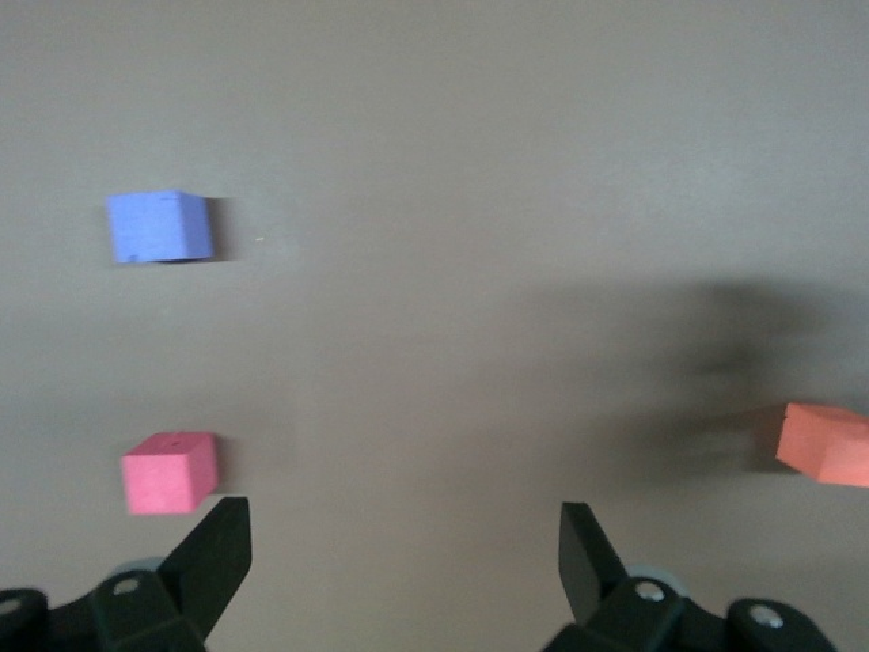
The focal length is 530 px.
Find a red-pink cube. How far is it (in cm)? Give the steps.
Position in the image: (170, 472)
Opposite edges: (170, 432), (170, 514)
Size in the image = 514 - 432 = 82 px
Physical size ≈ 8.1 cm
Distance from the camera = focal length * physical size / size in the image = 530 * 8.1 / 82 = 52.4 cm
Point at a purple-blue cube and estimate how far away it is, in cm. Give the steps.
Position in the image: (159, 227)
Opposite edges: (158, 192), (162, 260)
Size in the image = sqrt((162 - 158)^2 + (260 - 192)^2) = 68 px
Physical size ≈ 5.8 cm
Distance from the camera = focal length * physical size / size in the image = 530 * 5.8 / 68 = 45.2 cm
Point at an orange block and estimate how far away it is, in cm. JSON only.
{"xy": [824, 443], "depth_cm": 50.5}
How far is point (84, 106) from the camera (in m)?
0.490
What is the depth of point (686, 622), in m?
0.099
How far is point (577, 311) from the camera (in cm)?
53.6
